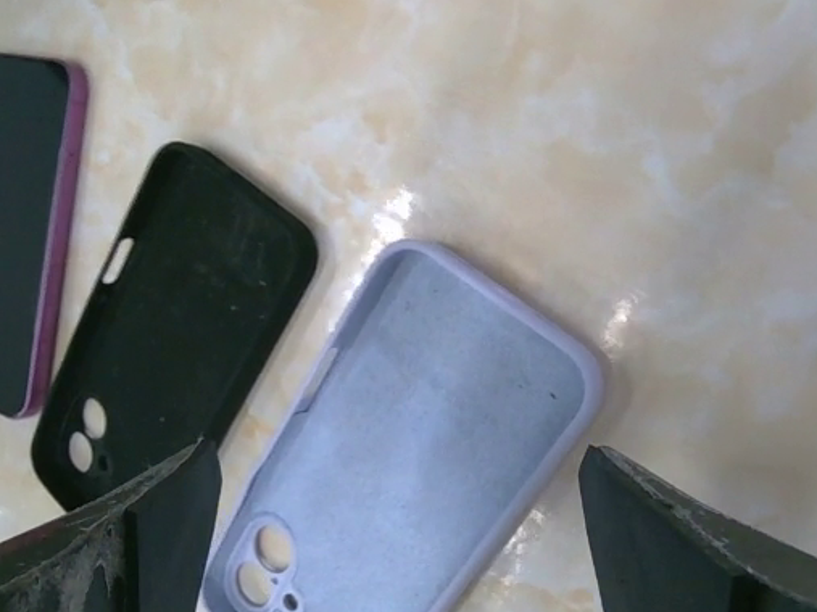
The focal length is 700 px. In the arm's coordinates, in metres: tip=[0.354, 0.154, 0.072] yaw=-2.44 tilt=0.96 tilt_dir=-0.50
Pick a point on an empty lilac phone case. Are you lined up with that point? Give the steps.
Empty lilac phone case: pixel (427, 458)
Where the gripper would land if lowered vertically: (493, 437)
Offset right in the picture: about -0.021 m
Offset up in the picture: about -0.007 m
Picture right, in the arm's axes = (cos(yaw), sin(yaw)) = (cos(-2.44), sin(-2.44)) = (-0.764, -0.645)
Picture up, in the arm's axes = (-sin(yaw), cos(yaw)) = (0.645, -0.764)
Move = offset right * picture right + offset up * picture up = -0.021 * (-0.764, -0.645) + (-0.007) * (0.645, -0.764) = (0.012, 0.019) m
Goal = tip + move = (0.354, 0.154) + (0.012, 0.019) = (0.366, 0.173) m
Distance to move = sqrt(0.012^2 + 0.019^2) = 0.022 m
Lined up (within 0.02 m)? 0.022 >= 0.02, so no
